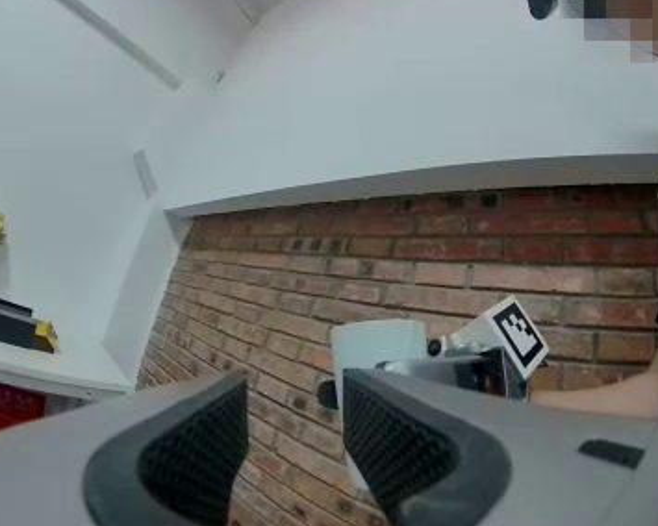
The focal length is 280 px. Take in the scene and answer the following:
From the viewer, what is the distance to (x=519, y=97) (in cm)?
47.6

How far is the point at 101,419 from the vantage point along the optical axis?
59 mm

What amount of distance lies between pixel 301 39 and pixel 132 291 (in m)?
1.385

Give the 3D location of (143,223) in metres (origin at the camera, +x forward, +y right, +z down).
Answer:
(1.086, -0.830, -0.172)

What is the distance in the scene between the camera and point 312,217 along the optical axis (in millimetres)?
830

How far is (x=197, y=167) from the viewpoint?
3.575ft

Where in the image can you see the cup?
(369, 349)

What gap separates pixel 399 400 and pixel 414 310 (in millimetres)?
521

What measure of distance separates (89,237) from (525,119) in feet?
5.075

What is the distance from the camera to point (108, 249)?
3.451 ft

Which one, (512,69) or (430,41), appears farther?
(430,41)

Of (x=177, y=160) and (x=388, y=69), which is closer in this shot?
(x=388, y=69)

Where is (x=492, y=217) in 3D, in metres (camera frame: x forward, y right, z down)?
(0.559, 0.350, -0.092)

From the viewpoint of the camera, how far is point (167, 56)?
111.0cm

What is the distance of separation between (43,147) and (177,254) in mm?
784

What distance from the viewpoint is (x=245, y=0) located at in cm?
142.8

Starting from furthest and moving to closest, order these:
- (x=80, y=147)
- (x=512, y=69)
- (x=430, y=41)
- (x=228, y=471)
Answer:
(x=80, y=147), (x=430, y=41), (x=512, y=69), (x=228, y=471)

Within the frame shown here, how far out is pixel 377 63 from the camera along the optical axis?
0.727 m
